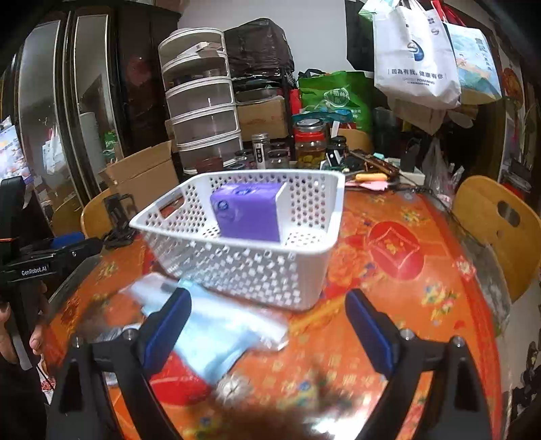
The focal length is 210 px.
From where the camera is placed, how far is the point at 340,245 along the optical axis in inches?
14.24

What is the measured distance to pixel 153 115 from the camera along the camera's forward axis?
3.325 ft

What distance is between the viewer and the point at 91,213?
1.770 ft

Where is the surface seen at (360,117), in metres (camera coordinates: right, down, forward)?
(0.468, -0.581, 0.857)

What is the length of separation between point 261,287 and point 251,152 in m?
0.52

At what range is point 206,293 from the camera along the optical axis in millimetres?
265

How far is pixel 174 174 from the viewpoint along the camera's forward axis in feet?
2.03

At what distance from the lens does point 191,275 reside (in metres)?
0.29

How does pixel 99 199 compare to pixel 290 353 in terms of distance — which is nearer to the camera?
pixel 290 353

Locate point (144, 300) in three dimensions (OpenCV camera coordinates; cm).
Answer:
(-17.9, 9.9, 25.2)

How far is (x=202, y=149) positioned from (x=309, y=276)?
1.917 ft

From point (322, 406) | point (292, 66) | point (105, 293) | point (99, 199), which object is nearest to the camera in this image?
point (322, 406)

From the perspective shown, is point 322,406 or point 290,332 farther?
point 290,332

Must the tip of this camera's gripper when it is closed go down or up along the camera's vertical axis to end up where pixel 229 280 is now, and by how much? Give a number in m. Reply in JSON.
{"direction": "down", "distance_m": 0.023}

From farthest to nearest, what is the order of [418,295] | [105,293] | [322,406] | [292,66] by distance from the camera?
[292,66]
[105,293]
[418,295]
[322,406]

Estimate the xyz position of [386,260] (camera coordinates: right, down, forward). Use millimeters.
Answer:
(202, 47, 311)

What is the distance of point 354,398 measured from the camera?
0.15 metres

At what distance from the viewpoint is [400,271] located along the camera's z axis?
284 millimetres

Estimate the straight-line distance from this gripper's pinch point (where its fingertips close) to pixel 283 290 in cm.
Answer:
10.3

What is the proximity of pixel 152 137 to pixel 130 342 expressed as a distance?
4.432ft

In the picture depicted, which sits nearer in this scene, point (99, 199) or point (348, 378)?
point (348, 378)

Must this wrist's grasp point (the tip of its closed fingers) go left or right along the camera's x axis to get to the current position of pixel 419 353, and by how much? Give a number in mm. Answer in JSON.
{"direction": "right", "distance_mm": 55}

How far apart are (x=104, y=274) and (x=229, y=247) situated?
1.301ft

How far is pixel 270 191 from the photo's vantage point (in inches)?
12.56

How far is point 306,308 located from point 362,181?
0.41 m

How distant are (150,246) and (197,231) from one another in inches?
5.93

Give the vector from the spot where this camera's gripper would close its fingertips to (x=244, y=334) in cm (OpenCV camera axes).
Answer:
(-2.7, 7.8, 8.5)
